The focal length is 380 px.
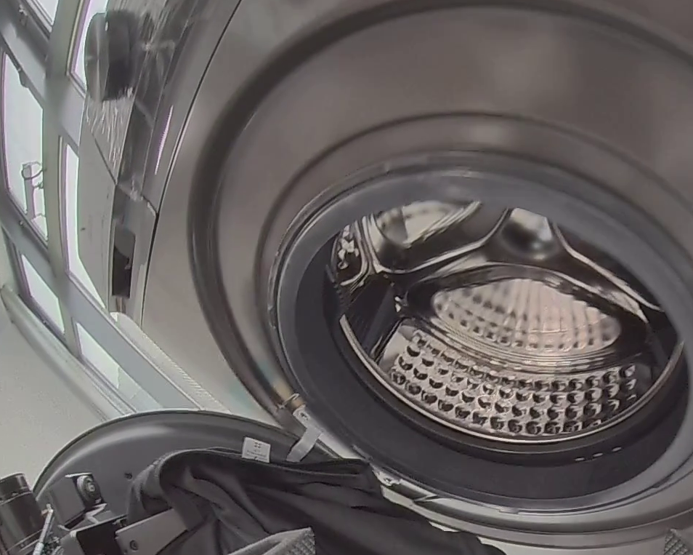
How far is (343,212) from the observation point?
0.208m

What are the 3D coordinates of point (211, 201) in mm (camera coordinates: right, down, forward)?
(-89, -50, 257)

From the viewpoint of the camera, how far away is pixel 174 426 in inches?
13.47

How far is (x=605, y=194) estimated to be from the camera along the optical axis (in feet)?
0.437

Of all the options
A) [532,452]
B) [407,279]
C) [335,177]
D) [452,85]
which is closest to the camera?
[452,85]

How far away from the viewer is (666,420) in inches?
7.70

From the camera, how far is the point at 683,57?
9.0 centimetres

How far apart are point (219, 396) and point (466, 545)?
0.311 metres

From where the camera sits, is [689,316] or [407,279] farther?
[407,279]

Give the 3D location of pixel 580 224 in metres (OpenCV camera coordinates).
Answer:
(0.099, -0.027, 0.144)

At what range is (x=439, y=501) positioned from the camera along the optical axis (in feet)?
1.158

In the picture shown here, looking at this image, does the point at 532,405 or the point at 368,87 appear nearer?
the point at 368,87

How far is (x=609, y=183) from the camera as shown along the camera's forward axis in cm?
13.2

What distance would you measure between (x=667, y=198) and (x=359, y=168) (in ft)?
0.472

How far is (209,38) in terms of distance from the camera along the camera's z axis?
186 millimetres

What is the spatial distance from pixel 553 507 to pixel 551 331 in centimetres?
27.2

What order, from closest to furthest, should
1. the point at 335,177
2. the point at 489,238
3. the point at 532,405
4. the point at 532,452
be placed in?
1. the point at 335,177
2. the point at 532,452
3. the point at 532,405
4. the point at 489,238

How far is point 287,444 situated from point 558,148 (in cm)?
33.9

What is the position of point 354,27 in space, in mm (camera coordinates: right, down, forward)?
(-3, -106, 153)

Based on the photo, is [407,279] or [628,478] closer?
[628,478]

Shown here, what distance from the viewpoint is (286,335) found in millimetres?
297

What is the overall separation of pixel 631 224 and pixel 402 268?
46.3 centimetres
